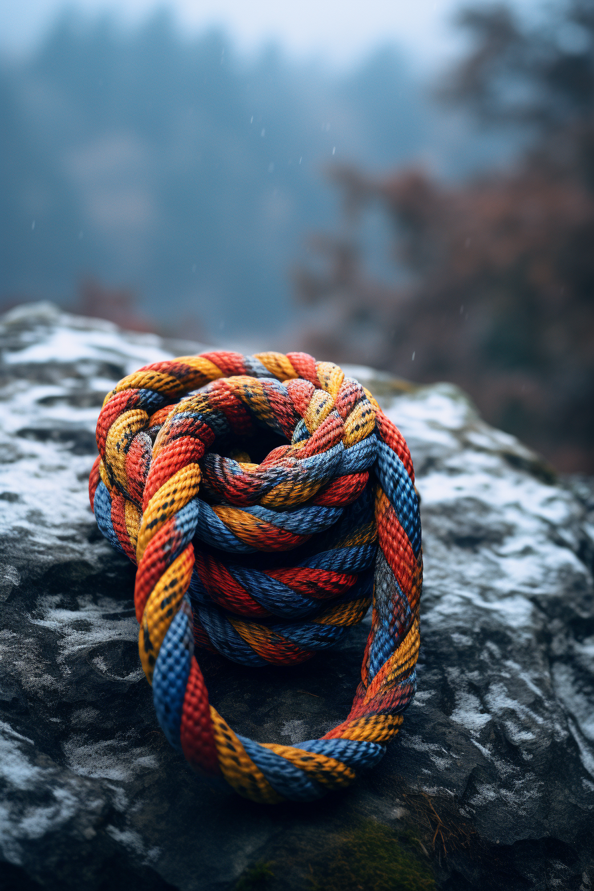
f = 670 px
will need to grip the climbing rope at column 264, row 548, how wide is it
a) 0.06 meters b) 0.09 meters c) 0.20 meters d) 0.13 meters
d
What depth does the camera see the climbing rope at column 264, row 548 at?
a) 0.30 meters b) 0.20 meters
a
